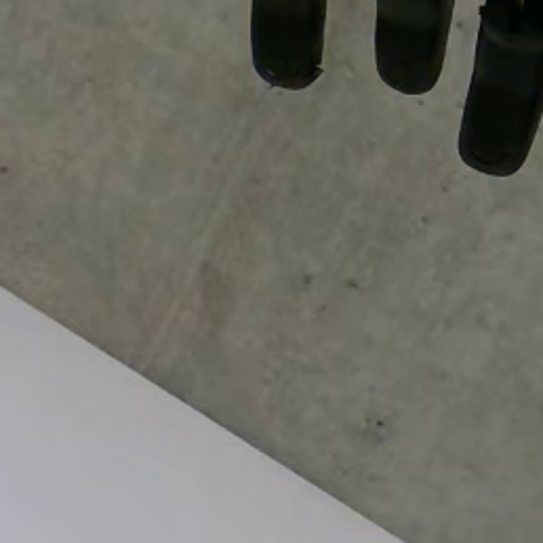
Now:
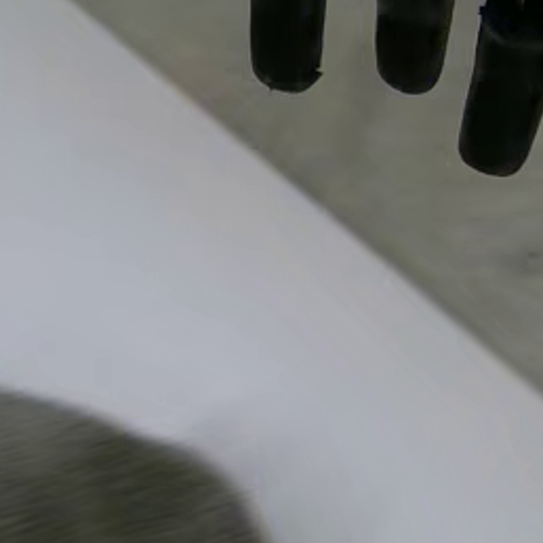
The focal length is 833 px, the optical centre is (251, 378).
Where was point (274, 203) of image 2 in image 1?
[148, 406]
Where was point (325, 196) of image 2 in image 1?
[191, 394]
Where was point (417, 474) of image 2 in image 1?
out of view
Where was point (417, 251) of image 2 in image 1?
[280, 432]
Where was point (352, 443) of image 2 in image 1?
out of view
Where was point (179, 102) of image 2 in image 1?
[49, 325]
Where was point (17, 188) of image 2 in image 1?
out of view
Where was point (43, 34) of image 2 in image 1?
out of view
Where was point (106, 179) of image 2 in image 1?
out of view
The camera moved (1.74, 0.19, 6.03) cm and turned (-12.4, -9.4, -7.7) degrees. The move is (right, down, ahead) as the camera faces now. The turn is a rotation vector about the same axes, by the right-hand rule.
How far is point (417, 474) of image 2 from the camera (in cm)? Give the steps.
In image 1: out of view, so can't triangulate
Depth by eye ≈ 48.1 cm
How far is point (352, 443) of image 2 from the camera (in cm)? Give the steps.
In image 1: out of view, so can't triangulate
Depth by eye ≈ 47.0 cm
